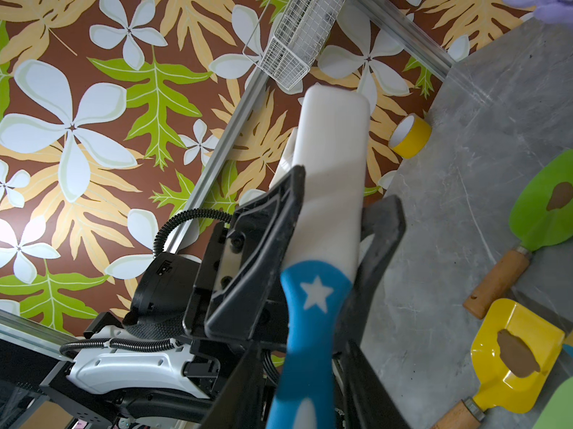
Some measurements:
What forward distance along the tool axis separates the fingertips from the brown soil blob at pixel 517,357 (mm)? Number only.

93

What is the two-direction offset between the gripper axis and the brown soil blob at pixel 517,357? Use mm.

right: 210; down: 132

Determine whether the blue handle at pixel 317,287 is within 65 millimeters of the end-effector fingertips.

Yes.

